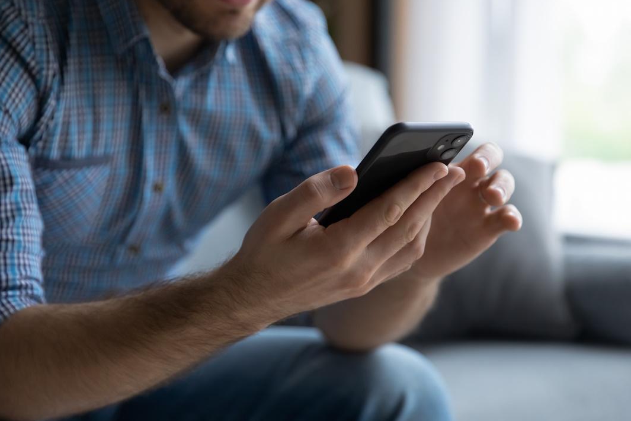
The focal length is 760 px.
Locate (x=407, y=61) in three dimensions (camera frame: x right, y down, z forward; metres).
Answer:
(0.32, -0.52, 2.66)

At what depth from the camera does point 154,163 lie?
1087mm

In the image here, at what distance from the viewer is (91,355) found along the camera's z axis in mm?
806

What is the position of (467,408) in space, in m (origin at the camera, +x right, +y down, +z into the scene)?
(0.26, 0.34, 1.32)

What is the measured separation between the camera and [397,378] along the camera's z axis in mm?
1067

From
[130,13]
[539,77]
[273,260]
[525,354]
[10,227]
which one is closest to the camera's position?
[273,260]

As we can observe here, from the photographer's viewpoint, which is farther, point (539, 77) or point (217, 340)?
point (539, 77)

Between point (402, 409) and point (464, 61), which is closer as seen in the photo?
point (402, 409)

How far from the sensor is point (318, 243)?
0.71 meters

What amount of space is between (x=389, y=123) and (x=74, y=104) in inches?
41.2

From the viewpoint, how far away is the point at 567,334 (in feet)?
5.31

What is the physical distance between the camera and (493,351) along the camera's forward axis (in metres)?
1.58

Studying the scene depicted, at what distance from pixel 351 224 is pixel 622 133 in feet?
7.30

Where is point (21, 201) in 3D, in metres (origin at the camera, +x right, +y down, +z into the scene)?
(-0.34, -0.01, 0.87)

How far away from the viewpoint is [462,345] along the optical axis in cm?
162

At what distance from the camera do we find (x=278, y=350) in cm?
116

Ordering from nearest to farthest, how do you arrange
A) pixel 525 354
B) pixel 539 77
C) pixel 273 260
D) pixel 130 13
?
pixel 273 260
pixel 130 13
pixel 525 354
pixel 539 77

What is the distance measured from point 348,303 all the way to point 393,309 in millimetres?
76

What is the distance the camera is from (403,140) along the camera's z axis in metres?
0.68

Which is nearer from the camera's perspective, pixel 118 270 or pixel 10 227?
pixel 10 227

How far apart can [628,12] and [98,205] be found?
2037 mm

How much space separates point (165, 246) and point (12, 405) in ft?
1.41

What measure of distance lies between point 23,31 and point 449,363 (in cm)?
101
